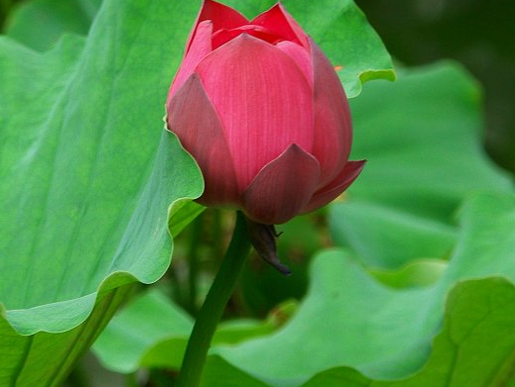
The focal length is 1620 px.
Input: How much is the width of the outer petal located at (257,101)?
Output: about 2.1 inches
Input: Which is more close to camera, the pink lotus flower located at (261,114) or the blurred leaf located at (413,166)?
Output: the pink lotus flower
